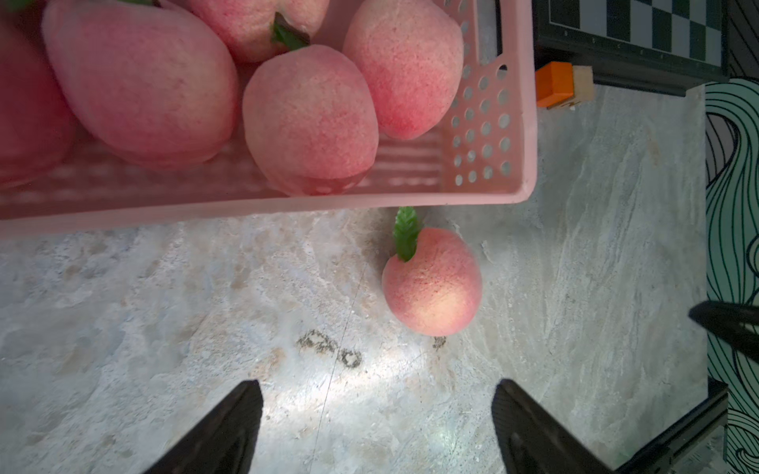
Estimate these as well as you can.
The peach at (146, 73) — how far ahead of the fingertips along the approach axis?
6.6 cm
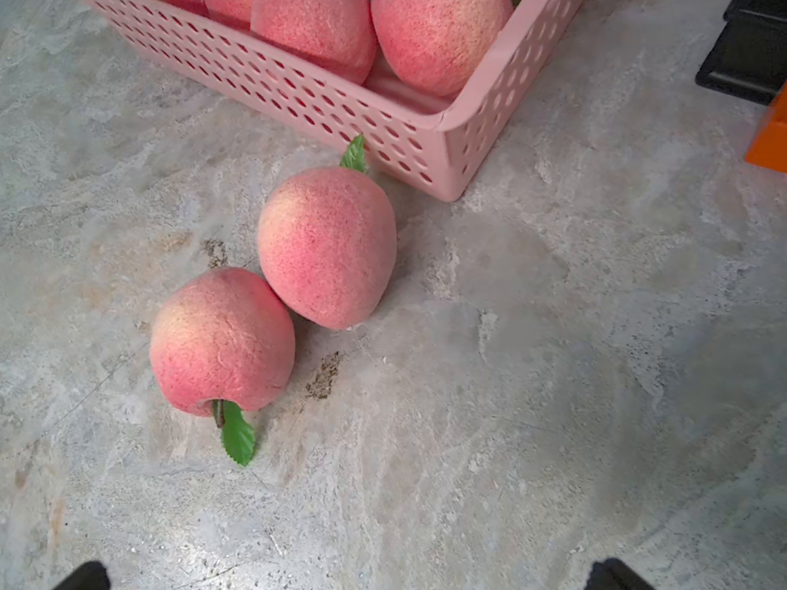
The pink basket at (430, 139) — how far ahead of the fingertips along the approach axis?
16.9 cm
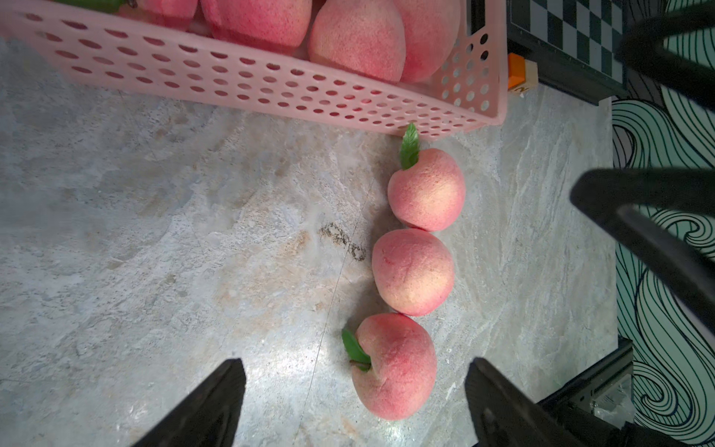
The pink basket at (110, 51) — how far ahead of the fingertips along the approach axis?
9.0 cm
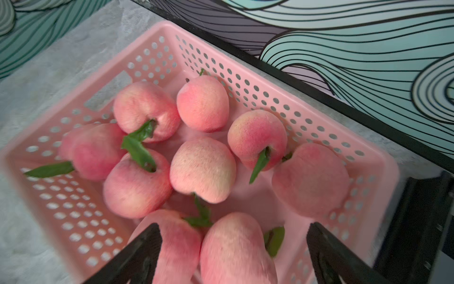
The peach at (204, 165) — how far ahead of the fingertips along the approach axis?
8.1 cm
